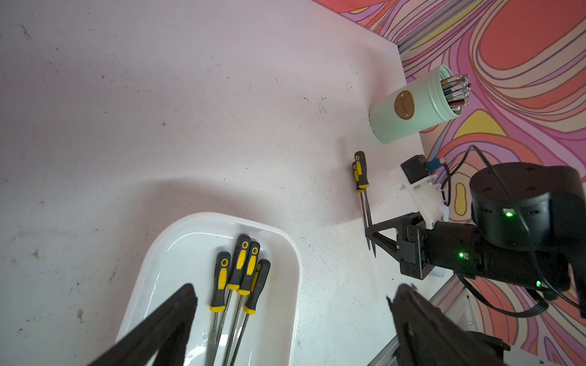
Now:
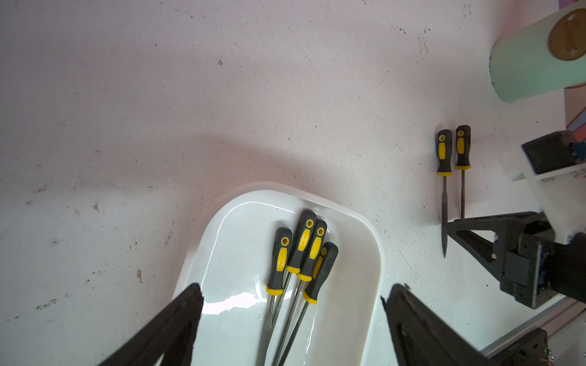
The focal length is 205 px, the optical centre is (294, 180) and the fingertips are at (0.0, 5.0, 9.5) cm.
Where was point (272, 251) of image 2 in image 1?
[214, 273]
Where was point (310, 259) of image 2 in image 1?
[247, 275]
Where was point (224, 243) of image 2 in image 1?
[168, 272]
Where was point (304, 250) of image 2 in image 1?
[242, 268]
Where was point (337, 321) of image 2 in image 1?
[274, 325]
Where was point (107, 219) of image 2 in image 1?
[48, 264]
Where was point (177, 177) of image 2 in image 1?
[123, 219]
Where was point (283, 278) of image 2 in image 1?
[224, 295]
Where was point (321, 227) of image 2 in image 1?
[255, 247]
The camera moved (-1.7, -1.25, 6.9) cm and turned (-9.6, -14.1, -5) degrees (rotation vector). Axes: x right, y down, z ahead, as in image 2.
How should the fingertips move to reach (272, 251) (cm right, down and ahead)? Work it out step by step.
In image 1: (214, 273)
Lens distortion: small, but non-square pixels can throw off triangulation
Depth ≈ 21.1 cm
Right of the camera ≈ -2.2 cm
Down from the camera ≈ 6.9 cm
Offset = (right, down, depth) - fingertips = (-2.2, 6.9, 21.1) - (0.0, 5.0, 9.5) = (-2.2, 1.9, 11.6) cm
Between the fingers? no
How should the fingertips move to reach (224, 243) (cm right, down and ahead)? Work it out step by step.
In image 1: (168, 272)
Lens distortion: small
With the camera's turn undone = (168, 272) rotated by (9.6, 14.1, 5) degrees = (229, 218)
Parallax in y = 218 - 243 = -25 px
Pixels from centre = 218 - 180 = 38 px
Depth = (focal length * move down - pixels from centre * move ahead) / parallax = (205 * (-1.25) - 38 * 6.9) / (-25) = (-256.25 - 262.2) / (-25) = -518.45 / (-25) = 20.7 cm
Right of the camera ≈ -7.1 cm
Down from the camera ≈ 6.0 cm
Offset = (right, down, depth) - fingertips = (-7.1, 6.0, 20.7) - (0.0, 5.0, 9.5) = (-7.1, 1.0, 11.2) cm
Between the fingers? no
